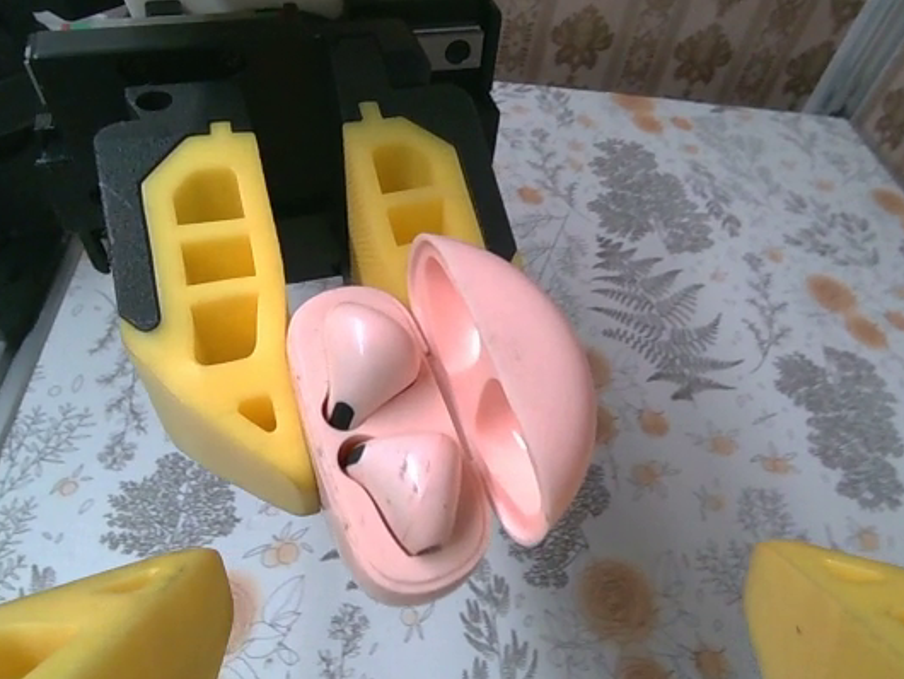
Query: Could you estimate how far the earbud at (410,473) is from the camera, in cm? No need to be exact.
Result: around 9 centimetres
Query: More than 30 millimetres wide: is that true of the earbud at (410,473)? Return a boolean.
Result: false
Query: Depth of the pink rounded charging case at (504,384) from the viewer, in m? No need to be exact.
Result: around 0.09 metres
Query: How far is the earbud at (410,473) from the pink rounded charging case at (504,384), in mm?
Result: around 17 millimetres
